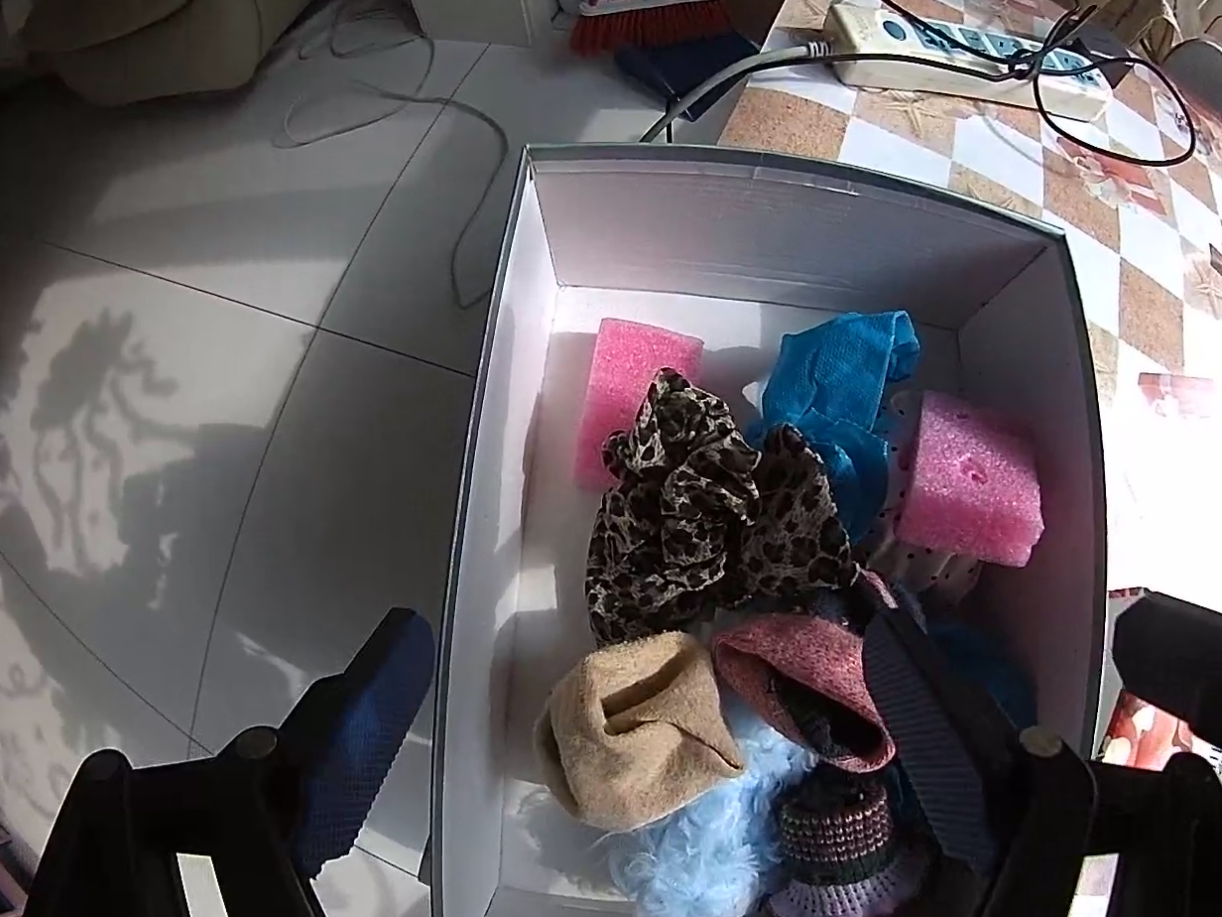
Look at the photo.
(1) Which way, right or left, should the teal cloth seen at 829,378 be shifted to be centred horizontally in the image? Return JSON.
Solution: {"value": "left"}
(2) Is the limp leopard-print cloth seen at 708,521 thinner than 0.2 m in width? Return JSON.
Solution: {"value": true}
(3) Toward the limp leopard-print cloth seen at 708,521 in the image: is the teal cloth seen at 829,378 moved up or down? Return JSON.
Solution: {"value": "down"}
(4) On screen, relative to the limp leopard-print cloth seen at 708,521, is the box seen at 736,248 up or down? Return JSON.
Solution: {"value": "up"}
